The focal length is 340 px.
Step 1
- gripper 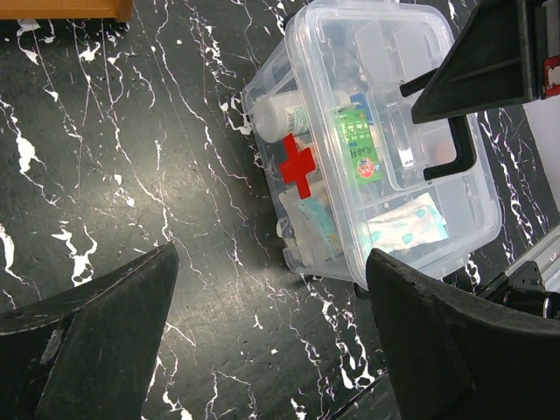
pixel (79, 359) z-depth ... 8 cm
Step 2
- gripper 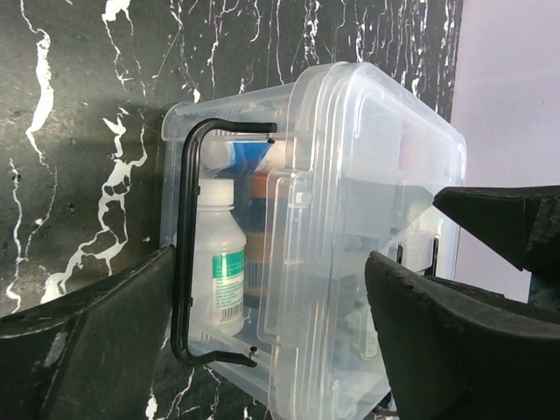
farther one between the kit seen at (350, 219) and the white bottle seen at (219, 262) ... the white bottle
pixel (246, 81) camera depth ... 27 cm
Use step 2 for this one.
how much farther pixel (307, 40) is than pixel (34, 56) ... 16 cm
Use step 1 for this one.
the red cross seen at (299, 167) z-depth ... 29 cm
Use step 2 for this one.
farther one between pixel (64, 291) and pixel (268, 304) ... pixel (64, 291)
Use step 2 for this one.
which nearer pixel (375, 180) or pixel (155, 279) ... pixel (155, 279)
